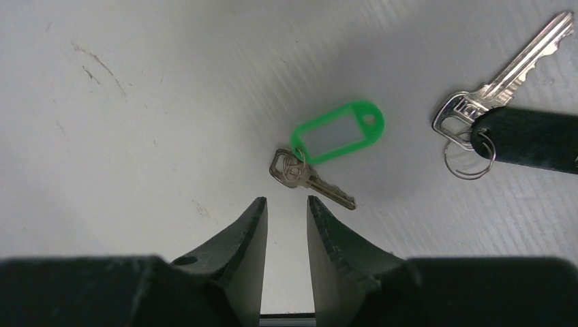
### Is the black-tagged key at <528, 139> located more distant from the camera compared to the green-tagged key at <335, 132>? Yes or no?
No.

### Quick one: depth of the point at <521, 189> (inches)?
~4.8 in.

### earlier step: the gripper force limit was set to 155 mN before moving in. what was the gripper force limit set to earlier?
it was set to 155 mN.

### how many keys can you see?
there are two keys.

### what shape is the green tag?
it's a rectangle with rounded corners that narrows at the end with the hole.

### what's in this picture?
a gripper's two dark jaws are over a pale, scuffed surface with a couple of tagged keys lying on it.

